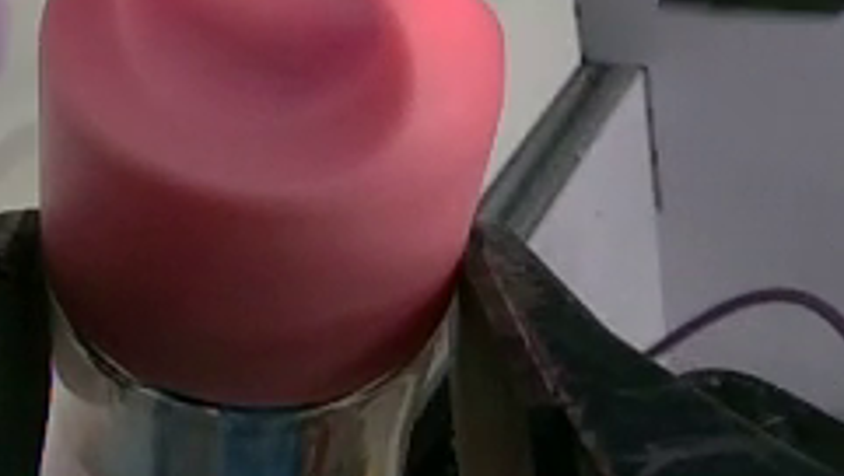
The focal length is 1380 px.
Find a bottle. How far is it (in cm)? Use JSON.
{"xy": [271, 78], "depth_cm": 12.7}
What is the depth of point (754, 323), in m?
0.807
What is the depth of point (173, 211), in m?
0.123
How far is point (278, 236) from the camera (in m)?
0.123
